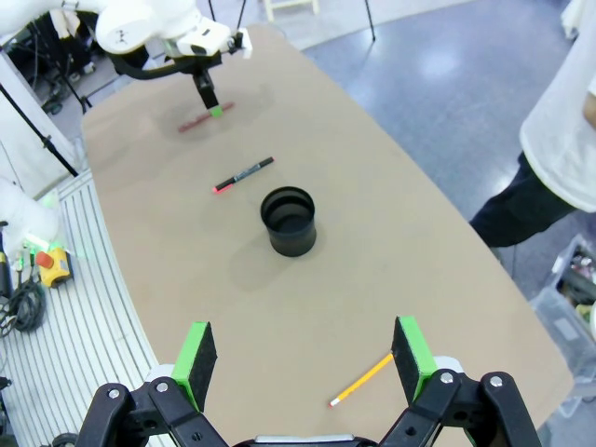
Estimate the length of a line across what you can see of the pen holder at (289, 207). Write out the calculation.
Real size ≈ 11.7 cm
Edge pixels: (286, 186), (290, 256)
Apparent size = √((290 − 286)² + (256 − 186)²) = 70 px
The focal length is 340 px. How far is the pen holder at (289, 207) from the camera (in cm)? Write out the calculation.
Depth = focal length × real size / apparent size = 340 × 11.7 / 70 = 56.8 cm
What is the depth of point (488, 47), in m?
2.175
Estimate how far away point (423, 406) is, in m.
0.082
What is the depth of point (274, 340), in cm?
52.5
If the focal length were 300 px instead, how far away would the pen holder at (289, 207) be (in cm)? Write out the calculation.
Depth = focal length × real size / apparent size = 300 × 11.7 / 70 = 50.1 cm
